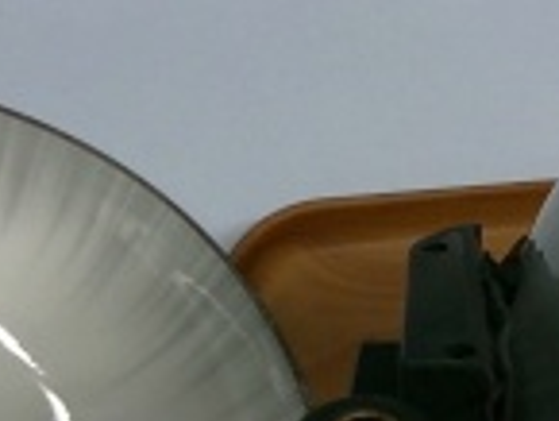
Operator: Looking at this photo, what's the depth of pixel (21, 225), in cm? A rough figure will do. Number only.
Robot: 19
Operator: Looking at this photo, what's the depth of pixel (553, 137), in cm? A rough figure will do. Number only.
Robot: 26
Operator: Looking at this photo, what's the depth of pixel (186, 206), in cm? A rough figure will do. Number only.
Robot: 22
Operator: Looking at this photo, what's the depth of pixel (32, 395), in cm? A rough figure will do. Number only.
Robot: 18
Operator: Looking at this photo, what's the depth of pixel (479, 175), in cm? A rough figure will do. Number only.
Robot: 25
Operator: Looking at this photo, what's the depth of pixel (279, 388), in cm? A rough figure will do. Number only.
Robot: 16
